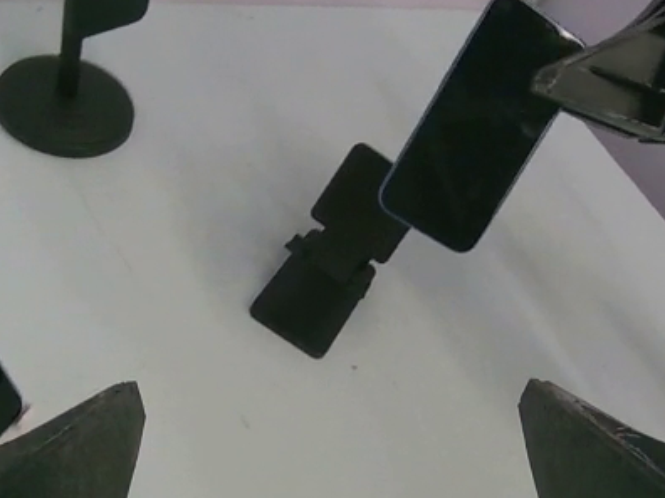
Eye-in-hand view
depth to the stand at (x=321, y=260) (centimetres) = 49
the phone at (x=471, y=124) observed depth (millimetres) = 393
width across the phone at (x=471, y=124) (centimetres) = 7
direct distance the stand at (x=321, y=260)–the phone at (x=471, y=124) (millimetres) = 154
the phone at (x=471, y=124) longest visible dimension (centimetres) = 14
